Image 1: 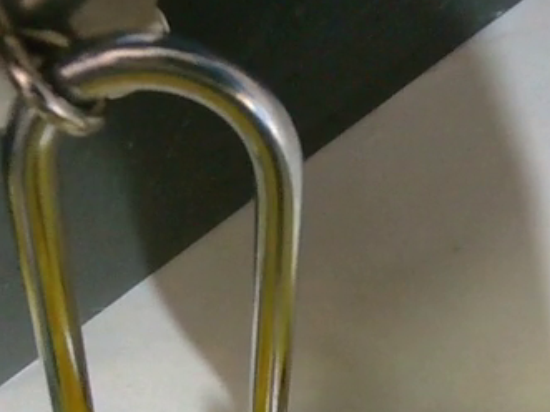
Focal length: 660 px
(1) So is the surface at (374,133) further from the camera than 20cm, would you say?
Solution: no
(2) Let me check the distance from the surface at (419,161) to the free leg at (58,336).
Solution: Estimated: 5.3cm.
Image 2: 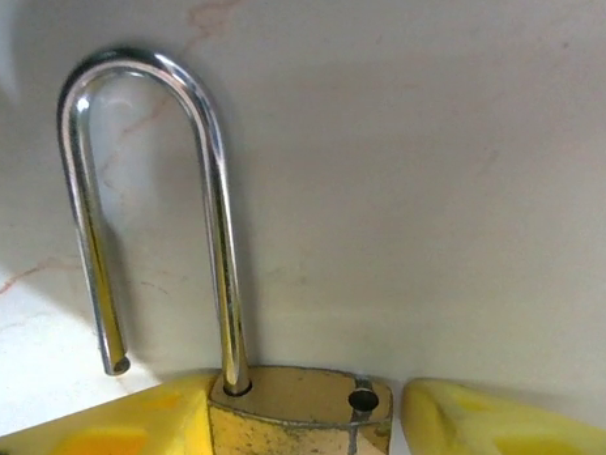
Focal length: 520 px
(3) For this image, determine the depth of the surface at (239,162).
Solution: That's 7.5cm.
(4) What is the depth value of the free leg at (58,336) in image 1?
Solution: The camera is 7.1cm from the free leg at (58,336) in image 1.
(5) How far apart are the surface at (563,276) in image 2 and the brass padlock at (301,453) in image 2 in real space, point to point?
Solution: Estimated: 5.1cm.
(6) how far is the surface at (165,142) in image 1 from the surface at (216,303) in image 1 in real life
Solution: They're about 4.0cm apart.
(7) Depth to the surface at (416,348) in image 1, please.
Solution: The surface at (416,348) in image 1 sits about 9.3cm away.
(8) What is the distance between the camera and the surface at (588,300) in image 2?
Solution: Looks like 7.8cm.
